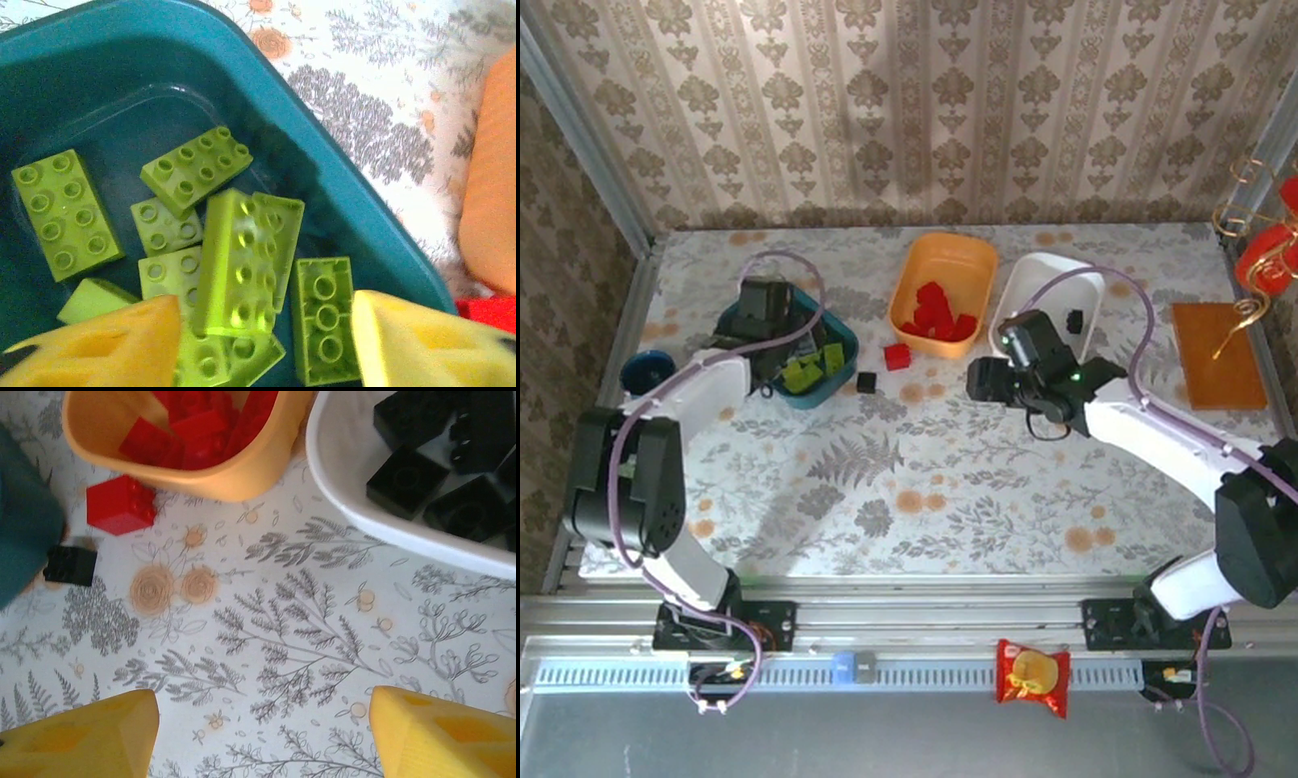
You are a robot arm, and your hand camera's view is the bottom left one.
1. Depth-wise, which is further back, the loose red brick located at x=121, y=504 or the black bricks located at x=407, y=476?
The loose red brick
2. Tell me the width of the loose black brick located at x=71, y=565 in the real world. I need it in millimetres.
38 mm
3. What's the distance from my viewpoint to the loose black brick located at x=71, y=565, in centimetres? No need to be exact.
25 cm
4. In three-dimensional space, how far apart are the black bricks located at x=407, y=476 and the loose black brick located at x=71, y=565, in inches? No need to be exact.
10 in
